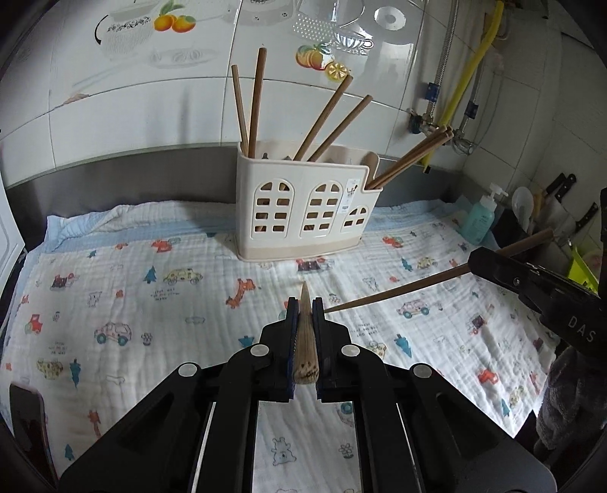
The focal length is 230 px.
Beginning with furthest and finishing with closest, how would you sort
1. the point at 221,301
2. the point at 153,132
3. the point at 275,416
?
the point at 153,132 → the point at 221,301 → the point at 275,416

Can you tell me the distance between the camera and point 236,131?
326 mm

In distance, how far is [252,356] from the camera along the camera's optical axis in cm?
7.4

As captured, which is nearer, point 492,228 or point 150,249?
point 150,249

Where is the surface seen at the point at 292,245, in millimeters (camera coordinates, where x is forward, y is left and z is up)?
(305, 18, 0)

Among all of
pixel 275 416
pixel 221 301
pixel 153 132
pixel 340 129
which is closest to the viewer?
pixel 275 416

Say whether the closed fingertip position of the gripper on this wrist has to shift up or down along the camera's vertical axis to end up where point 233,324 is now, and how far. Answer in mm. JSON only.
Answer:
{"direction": "down", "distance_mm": 47}

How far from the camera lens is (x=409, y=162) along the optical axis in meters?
0.243

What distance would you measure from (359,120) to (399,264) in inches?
10.60

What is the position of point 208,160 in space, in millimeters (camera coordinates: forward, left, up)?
(314, 147, 127)

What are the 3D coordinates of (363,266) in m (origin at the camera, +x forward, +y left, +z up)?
(0.336, -0.084, -0.032)

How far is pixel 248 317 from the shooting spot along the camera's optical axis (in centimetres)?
23.6

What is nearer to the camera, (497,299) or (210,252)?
(210,252)

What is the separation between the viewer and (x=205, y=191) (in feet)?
1.130

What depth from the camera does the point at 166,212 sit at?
31.0cm

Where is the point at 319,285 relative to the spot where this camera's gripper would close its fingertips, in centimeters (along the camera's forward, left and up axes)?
(16.3, -1.7, -1.6)

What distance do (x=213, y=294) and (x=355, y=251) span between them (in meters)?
0.219

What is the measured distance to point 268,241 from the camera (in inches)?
11.40

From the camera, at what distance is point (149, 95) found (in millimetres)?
230

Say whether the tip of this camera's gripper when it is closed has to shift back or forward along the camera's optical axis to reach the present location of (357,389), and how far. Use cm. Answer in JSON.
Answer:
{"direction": "back", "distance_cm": 6.7}

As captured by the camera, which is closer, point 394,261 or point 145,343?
point 145,343

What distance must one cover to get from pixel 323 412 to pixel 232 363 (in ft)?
0.513

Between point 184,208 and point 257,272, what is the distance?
0.161m

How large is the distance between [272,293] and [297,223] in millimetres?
90

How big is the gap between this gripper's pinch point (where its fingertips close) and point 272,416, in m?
0.122

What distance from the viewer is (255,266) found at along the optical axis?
0.296 meters

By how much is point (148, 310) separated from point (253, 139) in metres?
0.213
